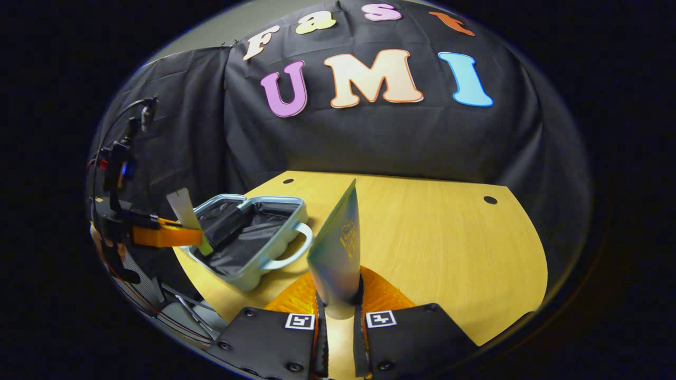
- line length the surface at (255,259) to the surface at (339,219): 0.282 m
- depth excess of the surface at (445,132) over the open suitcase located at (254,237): 0.067 m
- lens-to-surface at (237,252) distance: 0.380 m
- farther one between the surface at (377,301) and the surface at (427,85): The surface at (427,85)
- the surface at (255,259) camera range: 0.277 m
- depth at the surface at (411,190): 0.569 m
